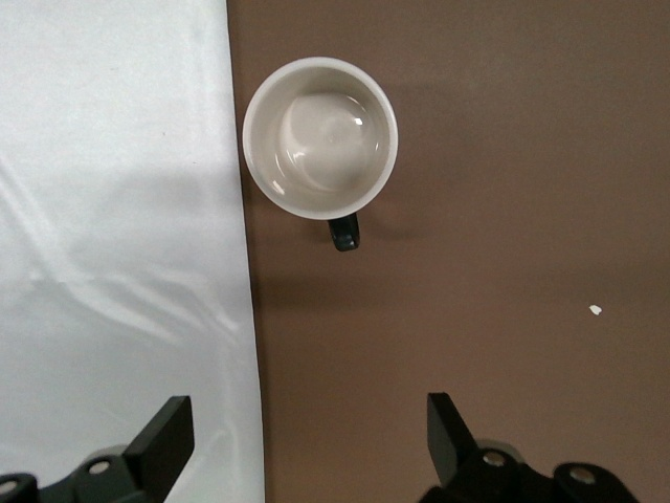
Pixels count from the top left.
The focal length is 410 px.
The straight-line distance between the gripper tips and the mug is 22.3 centimeters.
